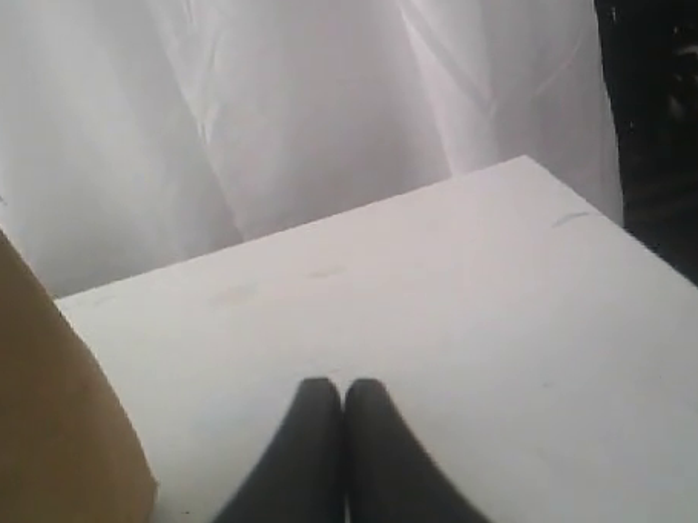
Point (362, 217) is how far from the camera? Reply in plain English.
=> Point (362, 217) has a depth from the camera of 0.742 meters.
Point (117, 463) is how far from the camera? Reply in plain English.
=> Point (117, 463) has a depth from the camera of 0.396 meters.
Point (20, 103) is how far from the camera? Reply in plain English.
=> Point (20, 103) has a depth from the camera of 0.753 meters.
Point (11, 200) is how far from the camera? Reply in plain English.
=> Point (11, 200) has a depth from the camera of 0.796 meters.
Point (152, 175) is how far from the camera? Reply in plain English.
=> Point (152, 175) has a depth from the camera of 0.802 meters.
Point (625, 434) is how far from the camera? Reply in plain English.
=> Point (625, 434) has a depth from the camera of 0.409 meters.
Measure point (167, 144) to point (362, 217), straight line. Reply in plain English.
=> Taking depth into account, point (167, 144) and point (362, 217) are 0.224 meters apart.
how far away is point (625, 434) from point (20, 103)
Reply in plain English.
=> The Euclidean distance from point (20, 103) to point (625, 434) measures 0.638 meters.
